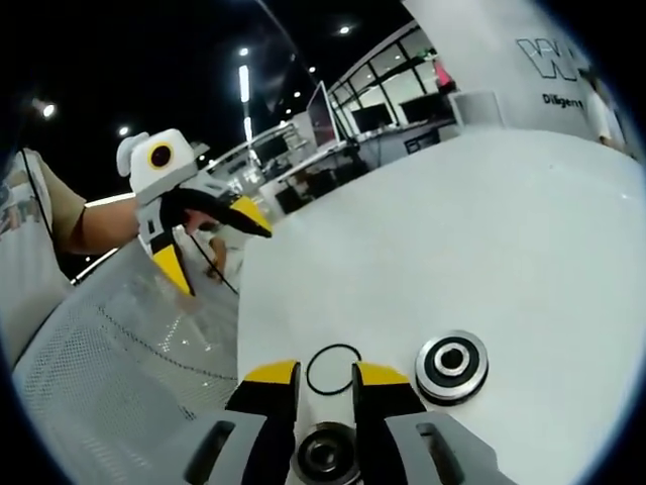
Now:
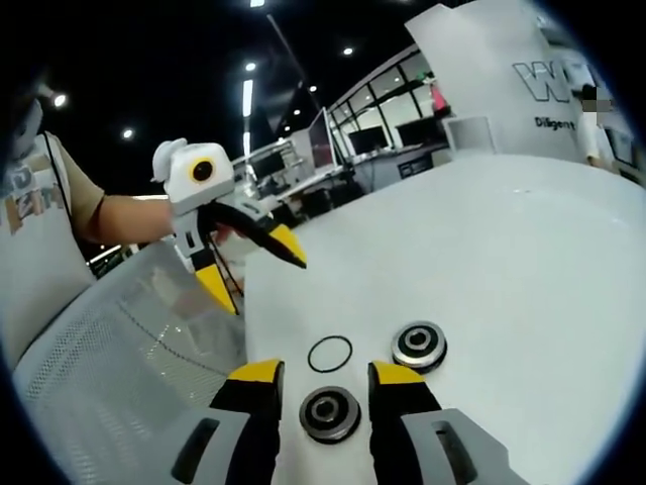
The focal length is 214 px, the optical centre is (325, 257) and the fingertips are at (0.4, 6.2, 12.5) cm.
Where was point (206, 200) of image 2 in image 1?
[169, 187]
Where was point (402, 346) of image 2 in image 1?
[430, 368]
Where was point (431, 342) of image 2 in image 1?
[470, 363]
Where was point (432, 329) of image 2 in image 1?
[470, 343]
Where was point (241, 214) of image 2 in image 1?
[203, 194]
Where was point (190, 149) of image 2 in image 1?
[150, 137]
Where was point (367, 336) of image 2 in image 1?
[379, 345]
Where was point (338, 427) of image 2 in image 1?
[341, 479]
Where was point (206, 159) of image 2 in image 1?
[163, 143]
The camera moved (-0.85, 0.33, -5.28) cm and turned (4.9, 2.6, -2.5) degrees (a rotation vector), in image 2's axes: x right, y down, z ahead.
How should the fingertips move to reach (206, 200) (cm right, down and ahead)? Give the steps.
Match in image 1: (169, 187)
Lens distortion: too large to triangulate
Depth by eye ≈ 20.5 cm
Right of the camera ≈ -13.2 cm
Down from the camera ≈ -6.3 cm
Offset = (right, down, depth) − fingertips = (-13.2, -6.3, 20.5) − (0.4, 6.2, 12.5) = (-13.6, -12.5, 8.0) cm
Between the fingers? no
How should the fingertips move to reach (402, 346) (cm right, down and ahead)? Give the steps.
Match in image 1: (430, 368)
Lens distortion: too large to triangulate
Depth by eye ≈ 14.2 cm
Right of the camera ≈ 5.7 cm
Down from the camera ≈ 6.6 cm
Offset = (right, down, depth) − fingertips = (5.7, 6.6, 14.2) − (0.4, 6.2, 12.5) = (5.3, 0.4, 1.7) cm
Between the fingers? no
